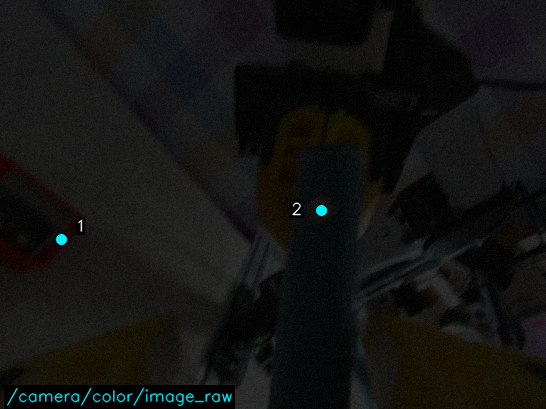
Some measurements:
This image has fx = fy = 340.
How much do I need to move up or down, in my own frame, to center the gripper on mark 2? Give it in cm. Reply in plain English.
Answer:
Mark 2 is 3.7 cm up.
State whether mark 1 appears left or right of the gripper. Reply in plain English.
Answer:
left
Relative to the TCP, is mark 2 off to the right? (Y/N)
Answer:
Y
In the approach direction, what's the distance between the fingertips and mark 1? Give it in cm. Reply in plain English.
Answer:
Mark 1: 26.8 cm.
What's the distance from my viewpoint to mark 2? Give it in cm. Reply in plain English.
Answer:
The depth is 7.7 cm.
